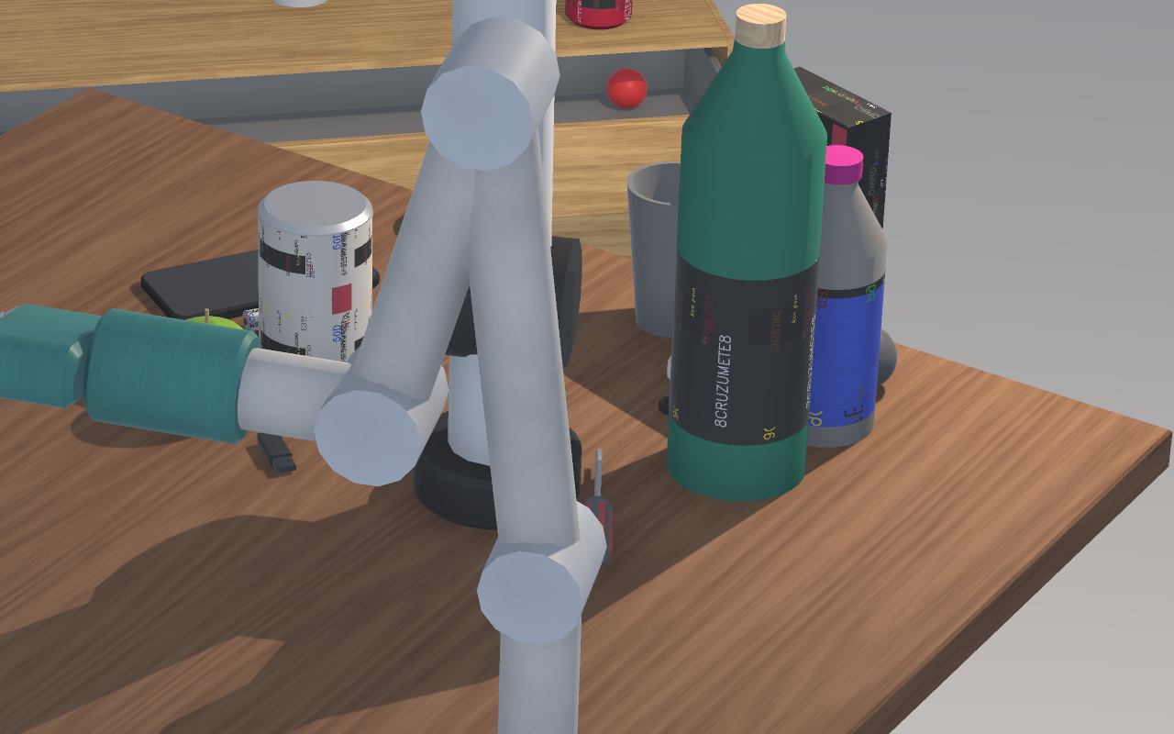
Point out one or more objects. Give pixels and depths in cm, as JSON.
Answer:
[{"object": "bottle", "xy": [747, 272], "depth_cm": 248.8}, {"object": "can", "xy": [315, 269], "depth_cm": 264.5}]

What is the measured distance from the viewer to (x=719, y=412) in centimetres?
253.7

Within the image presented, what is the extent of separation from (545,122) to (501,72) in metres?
0.47

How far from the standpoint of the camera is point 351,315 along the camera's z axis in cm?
267.3

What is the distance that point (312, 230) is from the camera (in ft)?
8.64

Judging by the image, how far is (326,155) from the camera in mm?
3730

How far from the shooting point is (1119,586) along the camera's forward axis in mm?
4067

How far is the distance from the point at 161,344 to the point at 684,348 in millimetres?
530

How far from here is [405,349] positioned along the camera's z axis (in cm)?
204.6

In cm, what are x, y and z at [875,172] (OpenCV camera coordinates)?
(18.6, -12.5, 266.2)

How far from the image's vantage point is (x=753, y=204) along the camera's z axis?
8.090 feet

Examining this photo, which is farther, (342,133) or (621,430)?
(342,133)

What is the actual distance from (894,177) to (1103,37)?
51.3cm

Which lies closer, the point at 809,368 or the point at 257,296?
the point at 809,368

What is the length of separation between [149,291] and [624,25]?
49.36 inches

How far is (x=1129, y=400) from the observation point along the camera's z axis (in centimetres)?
439.9

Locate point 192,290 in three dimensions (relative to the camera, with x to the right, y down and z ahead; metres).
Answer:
(-0.265, -0.051, 2.771)
